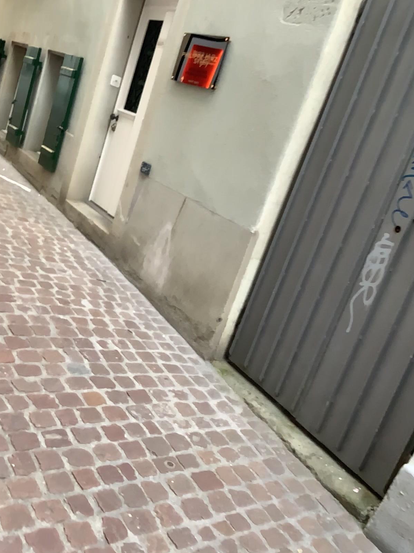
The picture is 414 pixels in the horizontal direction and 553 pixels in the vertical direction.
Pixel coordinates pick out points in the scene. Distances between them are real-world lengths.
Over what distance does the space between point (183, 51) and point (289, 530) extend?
2.88 meters

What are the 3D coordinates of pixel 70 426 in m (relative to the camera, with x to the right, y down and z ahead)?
(-0.51, 0.56, 2.08)

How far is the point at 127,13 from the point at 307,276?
304 centimetres

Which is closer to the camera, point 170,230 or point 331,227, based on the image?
point 331,227

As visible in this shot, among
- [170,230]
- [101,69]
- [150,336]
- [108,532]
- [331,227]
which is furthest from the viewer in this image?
[101,69]

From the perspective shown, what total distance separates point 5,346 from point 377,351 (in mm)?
1616

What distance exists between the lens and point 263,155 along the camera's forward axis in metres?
2.89

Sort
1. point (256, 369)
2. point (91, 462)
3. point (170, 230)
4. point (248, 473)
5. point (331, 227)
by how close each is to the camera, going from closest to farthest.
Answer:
point (91, 462), point (248, 473), point (331, 227), point (256, 369), point (170, 230)

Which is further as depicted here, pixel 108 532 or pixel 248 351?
pixel 248 351

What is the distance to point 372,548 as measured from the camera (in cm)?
207

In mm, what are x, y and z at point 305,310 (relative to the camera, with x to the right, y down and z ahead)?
(483, 166, 2717)

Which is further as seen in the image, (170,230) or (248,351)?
(170,230)

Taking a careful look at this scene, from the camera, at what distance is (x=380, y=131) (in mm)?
2508

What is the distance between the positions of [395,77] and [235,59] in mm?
1055

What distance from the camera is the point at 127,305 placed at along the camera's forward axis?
134 inches

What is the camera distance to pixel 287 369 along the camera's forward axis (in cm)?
275

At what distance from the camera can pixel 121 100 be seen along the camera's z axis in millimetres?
4649

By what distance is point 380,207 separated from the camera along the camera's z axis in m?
2.47

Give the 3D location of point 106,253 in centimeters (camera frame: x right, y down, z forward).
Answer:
(-76, -17, 416)

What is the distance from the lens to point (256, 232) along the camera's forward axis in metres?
2.91

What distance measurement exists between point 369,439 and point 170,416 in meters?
0.84

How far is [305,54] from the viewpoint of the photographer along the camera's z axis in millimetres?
2728

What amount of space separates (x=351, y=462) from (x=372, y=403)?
0.28m
